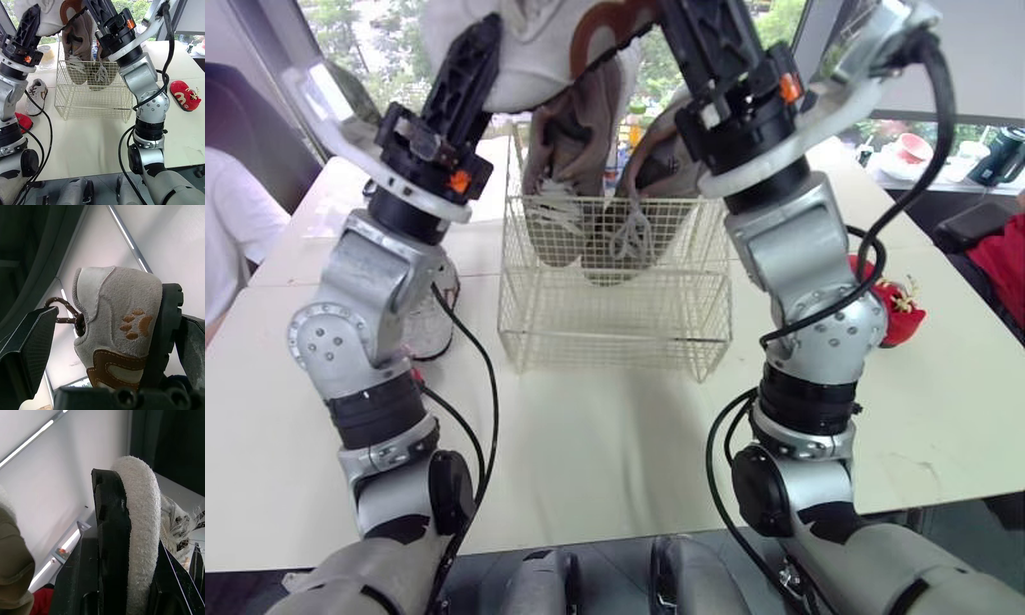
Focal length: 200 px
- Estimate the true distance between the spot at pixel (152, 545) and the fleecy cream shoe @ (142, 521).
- 9 mm
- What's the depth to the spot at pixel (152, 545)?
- 63 mm
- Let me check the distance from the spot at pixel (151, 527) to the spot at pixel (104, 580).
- 23 mm
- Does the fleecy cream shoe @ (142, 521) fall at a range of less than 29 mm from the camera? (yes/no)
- no
